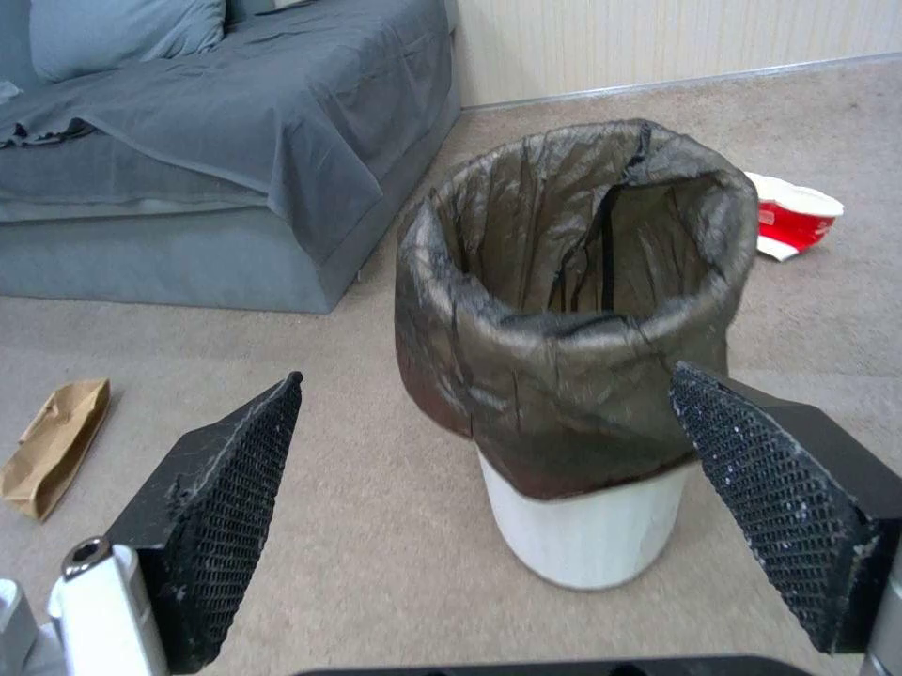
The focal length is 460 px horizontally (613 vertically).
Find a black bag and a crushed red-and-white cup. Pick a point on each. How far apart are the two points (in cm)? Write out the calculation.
Black bag: pixel (578, 261), depth ~ 51.7 cm
Crushed red-and-white cup: pixel (797, 214), depth ~ 66.4 cm
Difference in the image plane ~ 37.3 cm
Depth difference = 66.4 - 51.7 = 14.7 cm
Straight-line distance = sqrt(difference in the image plane**2 + depth difference**2) = sqrt(37.3**2 + 14.7**2) = 40.1 cm
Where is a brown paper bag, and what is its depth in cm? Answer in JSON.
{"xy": [38, 472], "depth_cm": 70.1}
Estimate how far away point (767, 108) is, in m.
1.01
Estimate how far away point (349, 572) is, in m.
0.53
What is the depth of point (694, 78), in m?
1.18
